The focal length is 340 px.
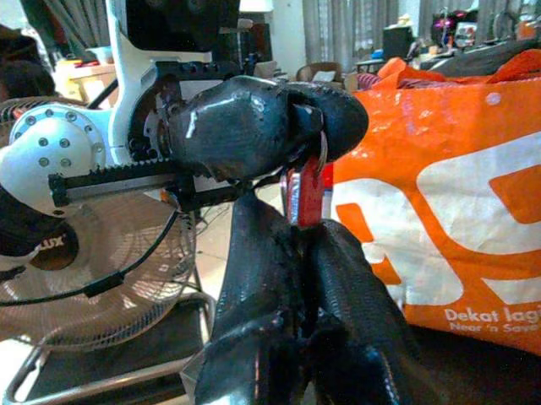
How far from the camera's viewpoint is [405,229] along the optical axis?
1.387ft

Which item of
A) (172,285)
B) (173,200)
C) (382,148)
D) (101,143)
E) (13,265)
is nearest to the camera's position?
(173,200)

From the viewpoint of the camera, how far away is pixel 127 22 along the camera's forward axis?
0.138 m

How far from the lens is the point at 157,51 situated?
5.86 inches

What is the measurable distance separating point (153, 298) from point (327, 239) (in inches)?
26.83

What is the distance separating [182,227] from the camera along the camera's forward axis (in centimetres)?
61.3

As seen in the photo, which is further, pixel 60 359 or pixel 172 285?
pixel 60 359

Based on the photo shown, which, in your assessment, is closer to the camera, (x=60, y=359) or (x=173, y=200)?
(x=173, y=200)

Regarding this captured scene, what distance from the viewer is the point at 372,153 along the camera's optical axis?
43.3 cm

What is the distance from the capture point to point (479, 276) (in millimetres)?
386

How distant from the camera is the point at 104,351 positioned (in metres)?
0.776

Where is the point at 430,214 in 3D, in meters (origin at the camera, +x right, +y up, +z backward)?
(0.187, -0.019, -0.396)

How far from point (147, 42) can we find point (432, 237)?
374mm

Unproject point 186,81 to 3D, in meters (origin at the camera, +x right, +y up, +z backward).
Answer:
(-0.038, 0.052, -0.149)

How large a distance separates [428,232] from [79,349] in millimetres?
754

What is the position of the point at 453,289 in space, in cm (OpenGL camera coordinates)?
(22.1, -11.1, -40.9)

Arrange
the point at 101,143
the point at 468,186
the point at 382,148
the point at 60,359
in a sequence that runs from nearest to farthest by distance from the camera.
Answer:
the point at 101,143, the point at 468,186, the point at 382,148, the point at 60,359

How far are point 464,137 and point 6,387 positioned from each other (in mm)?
954

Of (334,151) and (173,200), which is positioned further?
(173,200)

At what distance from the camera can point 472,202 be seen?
1.191 feet

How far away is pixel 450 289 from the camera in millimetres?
411

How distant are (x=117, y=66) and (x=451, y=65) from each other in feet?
1.914

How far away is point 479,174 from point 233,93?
357mm
